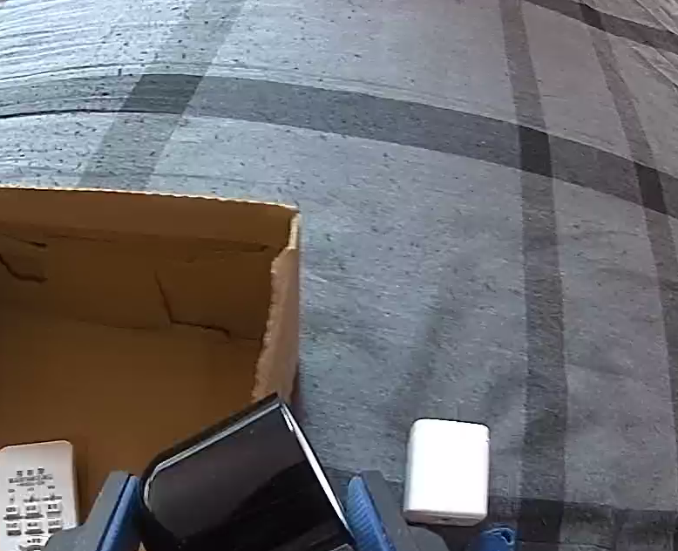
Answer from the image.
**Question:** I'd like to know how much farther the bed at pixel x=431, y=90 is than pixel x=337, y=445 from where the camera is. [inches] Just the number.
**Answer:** 6.7

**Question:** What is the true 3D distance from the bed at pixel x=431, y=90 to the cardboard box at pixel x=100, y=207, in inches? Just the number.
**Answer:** 12.5

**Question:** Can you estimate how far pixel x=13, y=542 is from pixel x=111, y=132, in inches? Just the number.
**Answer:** 12.1

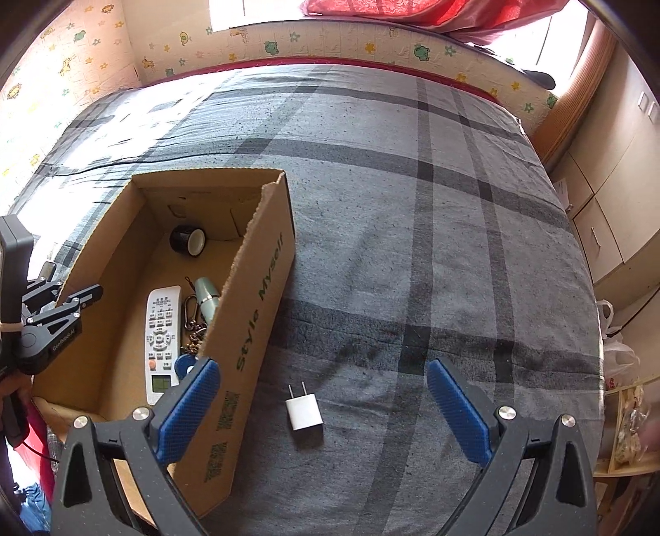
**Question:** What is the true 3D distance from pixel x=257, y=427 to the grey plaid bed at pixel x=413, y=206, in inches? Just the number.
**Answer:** 13.2

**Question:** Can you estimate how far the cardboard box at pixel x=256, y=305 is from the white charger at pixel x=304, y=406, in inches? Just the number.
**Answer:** 3.9

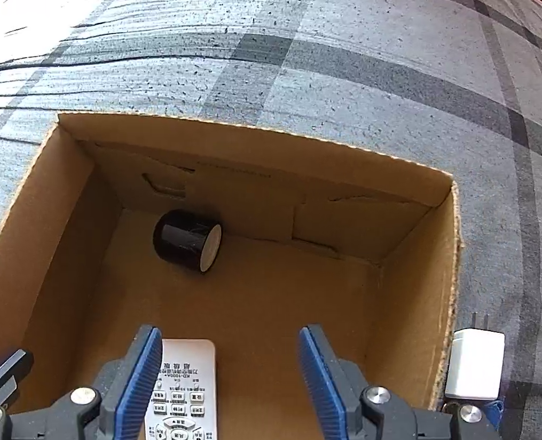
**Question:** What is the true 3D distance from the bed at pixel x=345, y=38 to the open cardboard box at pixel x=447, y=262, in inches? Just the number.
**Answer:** 12.4

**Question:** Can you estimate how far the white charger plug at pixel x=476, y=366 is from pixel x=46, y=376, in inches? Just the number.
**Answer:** 11.9

